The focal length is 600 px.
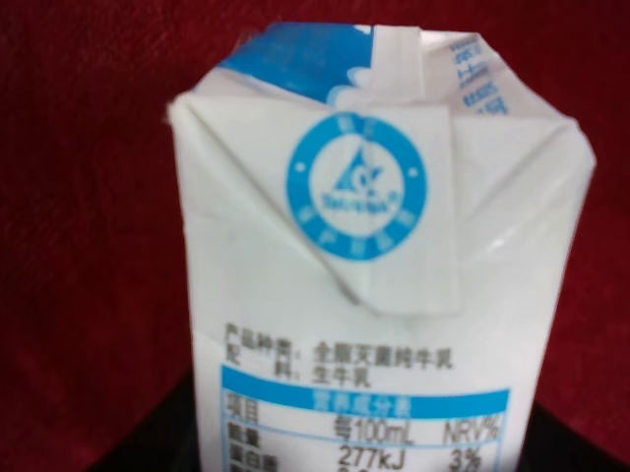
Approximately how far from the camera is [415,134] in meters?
0.06

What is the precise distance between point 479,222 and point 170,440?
0.160 ft

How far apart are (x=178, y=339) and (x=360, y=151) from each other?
0.13 metres

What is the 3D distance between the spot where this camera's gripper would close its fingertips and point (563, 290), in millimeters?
82

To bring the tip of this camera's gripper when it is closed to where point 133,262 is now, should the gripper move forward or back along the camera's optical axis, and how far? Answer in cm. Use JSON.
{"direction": "forward", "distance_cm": 5.5}

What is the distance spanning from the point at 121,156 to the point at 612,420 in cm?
16.1

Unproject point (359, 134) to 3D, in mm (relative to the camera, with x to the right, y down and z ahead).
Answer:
(4, -11, 64)

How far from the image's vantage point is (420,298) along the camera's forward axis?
0.211ft

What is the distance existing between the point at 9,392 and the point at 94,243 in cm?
6.0

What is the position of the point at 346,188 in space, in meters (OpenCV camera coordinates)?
(0.003, -0.005, 0.064)

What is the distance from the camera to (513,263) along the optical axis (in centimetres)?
6.6

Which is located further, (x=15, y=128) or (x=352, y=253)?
(x=15, y=128)

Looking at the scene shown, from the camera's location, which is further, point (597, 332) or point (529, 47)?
point (597, 332)

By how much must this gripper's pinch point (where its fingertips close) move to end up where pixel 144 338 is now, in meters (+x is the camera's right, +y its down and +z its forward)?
(-0.056, 0.003, 0.062)

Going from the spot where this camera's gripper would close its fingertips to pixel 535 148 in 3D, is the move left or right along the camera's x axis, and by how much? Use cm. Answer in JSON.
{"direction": "right", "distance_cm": 2.0}

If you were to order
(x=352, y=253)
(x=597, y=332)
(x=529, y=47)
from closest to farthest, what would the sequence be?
1. (x=352, y=253)
2. (x=529, y=47)
3. (x=597, y=332)

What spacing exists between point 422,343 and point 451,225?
1.3 centimetres

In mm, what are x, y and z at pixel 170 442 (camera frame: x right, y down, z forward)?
(-19, 27, 79)

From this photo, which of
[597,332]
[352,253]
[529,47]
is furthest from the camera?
[597,332]

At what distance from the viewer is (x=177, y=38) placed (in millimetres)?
155

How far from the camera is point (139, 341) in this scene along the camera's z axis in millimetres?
182

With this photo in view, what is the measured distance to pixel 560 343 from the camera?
17.4cm

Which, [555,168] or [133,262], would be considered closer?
[555,168]

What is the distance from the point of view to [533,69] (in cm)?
15.2

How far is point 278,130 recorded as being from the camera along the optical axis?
6.4cm

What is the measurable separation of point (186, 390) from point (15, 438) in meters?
0.14

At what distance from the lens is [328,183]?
64mm
